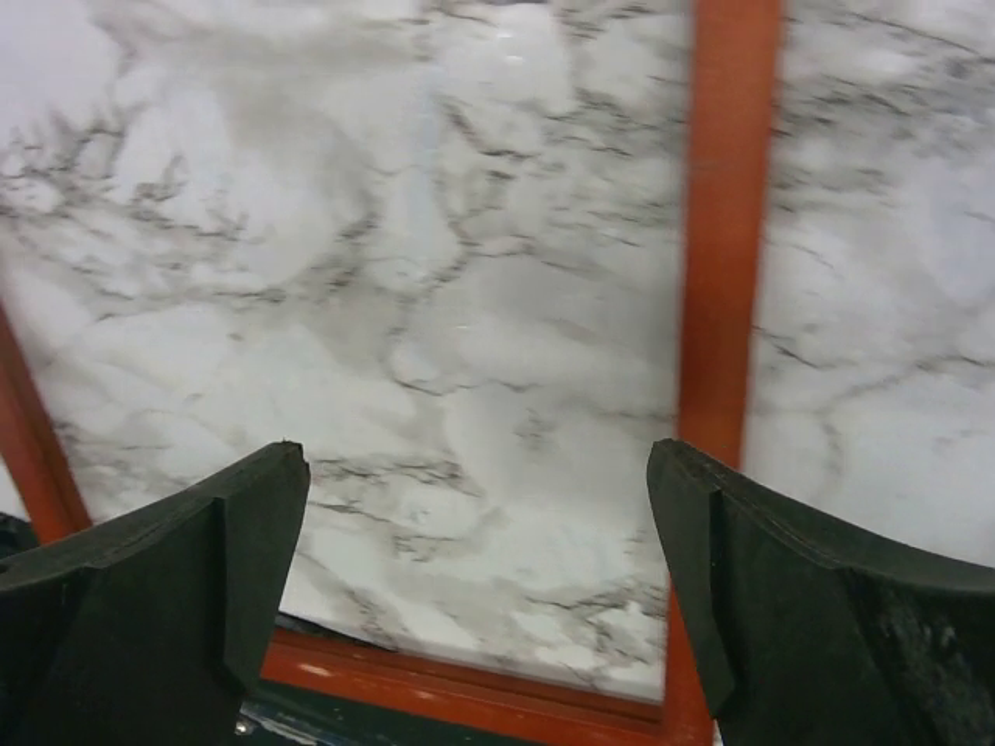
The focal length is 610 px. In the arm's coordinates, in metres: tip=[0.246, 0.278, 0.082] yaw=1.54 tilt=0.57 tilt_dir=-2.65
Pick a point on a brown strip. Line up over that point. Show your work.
Brown strip: at (737, 31)
Going straight down, the gripper lands at: (544, 361)
Error right in the image ~ 0.050 m
Error up in the image ~ 0.097 m
Image right, in the arm's axes = (cos(yaw), sin(yaw)) = (cos(1.54), sin(1.54)) = (0.031, 1.000)
Image up, in the arm's axes = (-sin(yaw), cos(yaw)) = (-1.000, 0.031)
Move = error right * image right + error up * image up = 0.050 * (0.031, 1.000) + 0.097 * (-1.000, 0.031) = (-0.095, 0.053) m
Target = tip + move = (0.246, 0.278) + (-0.095, 0.053) = (0.151, 0.331) m
Length of the move = sqrt((-0.095)**2 + 0.053**2) = 0.109 m
Lined up to begin with (within 0.02 m)? 0.109 >= 0.02, so no
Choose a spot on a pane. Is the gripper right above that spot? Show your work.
Pane: at (370, 233)
Going straight down, the gripper lands at: (544, 361)
Error right in the image ~ -0.061 m
Error up in the image ~ 0.041 m
Image right, in the arm's axes = (cos(yaw), sin(yaw)) = (cos(1.54), sin(1.54)) = (0.031, 1.000)
Image up, in the arm's axes = (-sin(yaw), cos(yaw)) = (-1.000, 0.031)
Move = error right * image right + error up * image up = -0.061 * (0.031, 1.000) + 0.041 * (-1.000, 0.031) = (-0.043, -0.060) m
Target = tip + move = (0.246, 0.278) + (-0.043, -0.060) = (0.203, 0.218) m
Length of the move = sqrt((-0.043)**2 + (-0.060)**2) = 0.074 m
Lined up (within 0.02 m)? 0.074 >= 0.02, so no
